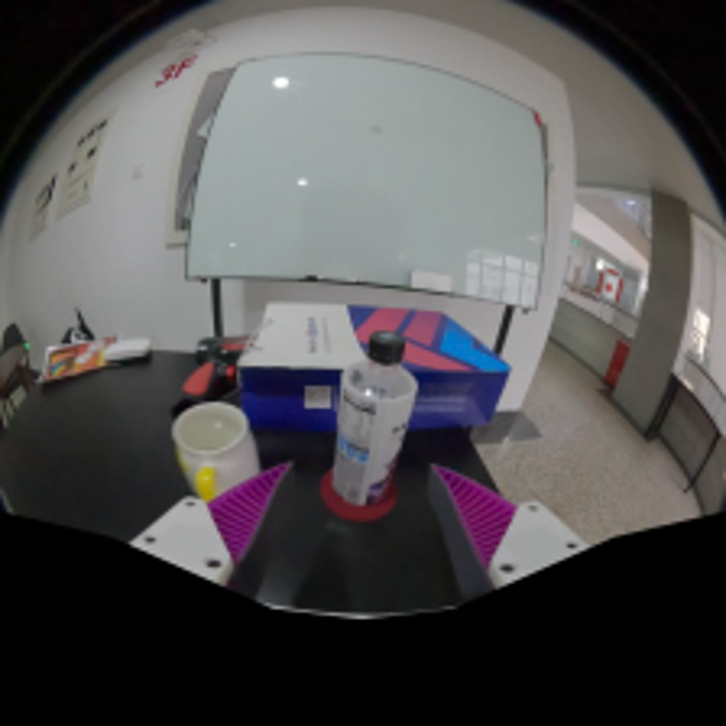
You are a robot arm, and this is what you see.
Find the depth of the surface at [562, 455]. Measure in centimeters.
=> 147.7
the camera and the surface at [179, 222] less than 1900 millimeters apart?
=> Yes.
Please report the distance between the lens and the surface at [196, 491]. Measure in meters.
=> 0.240
